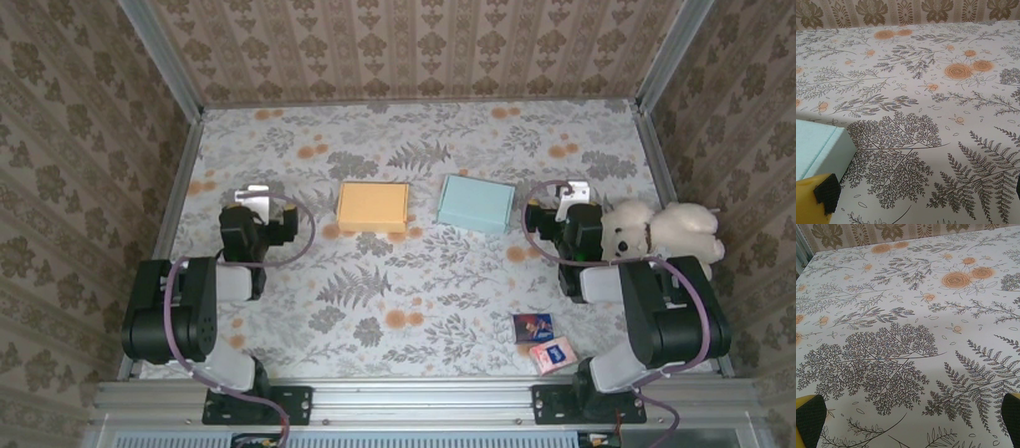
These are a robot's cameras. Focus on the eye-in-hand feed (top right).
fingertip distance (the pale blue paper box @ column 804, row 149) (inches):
4.4
